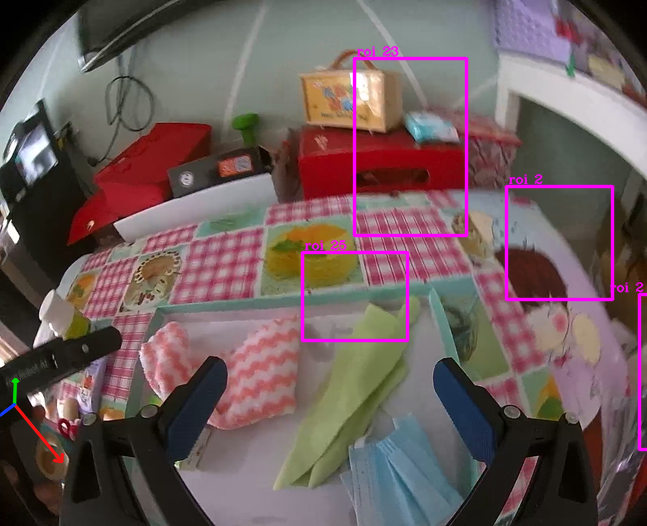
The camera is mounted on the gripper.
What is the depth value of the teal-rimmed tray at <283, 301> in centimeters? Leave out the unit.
22.5
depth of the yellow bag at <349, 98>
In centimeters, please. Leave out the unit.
40.0
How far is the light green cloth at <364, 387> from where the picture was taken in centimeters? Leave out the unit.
17.4
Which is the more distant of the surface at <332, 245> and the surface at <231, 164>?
surface at <231, 164>
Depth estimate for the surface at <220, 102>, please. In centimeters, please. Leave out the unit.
48.6
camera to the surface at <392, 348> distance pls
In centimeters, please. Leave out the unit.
19.4
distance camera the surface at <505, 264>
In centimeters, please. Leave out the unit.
24.7
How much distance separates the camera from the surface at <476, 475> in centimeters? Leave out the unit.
11.1
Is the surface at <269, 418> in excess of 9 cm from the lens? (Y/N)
Y
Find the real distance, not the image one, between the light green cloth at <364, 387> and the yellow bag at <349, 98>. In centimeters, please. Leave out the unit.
50.9
